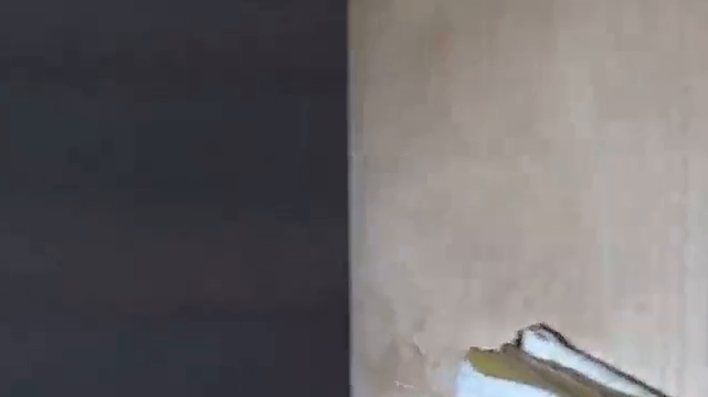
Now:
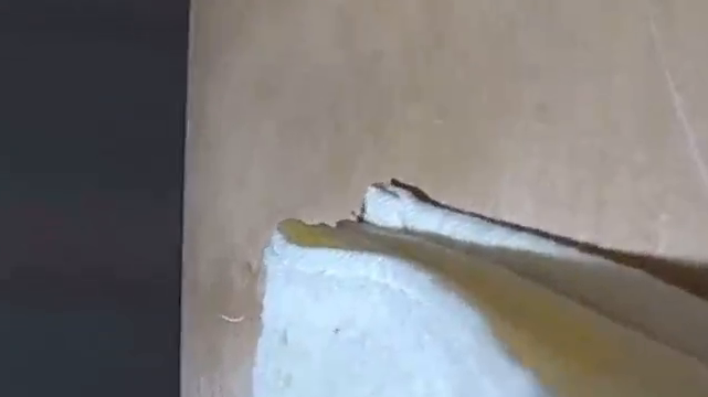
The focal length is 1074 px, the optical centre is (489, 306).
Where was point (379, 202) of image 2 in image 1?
[533, 340]
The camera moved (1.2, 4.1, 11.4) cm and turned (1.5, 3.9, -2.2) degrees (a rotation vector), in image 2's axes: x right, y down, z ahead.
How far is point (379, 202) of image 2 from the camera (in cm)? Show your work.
Same point in image 1: (533, 340)
Lens distortion: small
Without the rotation = (533, 340) rotated by (-1.5, -3.9, 2.2) degrees = (458, 368)
Parallax in y = 368 − 202 = 166 px
Pixels from centre = 368 − 306 = 62 px
Depth = (focal length × move down − pixels from centre × move ahead) / parallax = (1074 × 4.1 − 62 × 11.4) / 166 = (4403.4 − 706.8) / 166 = 3696.6 / 166 = 22.3 cm
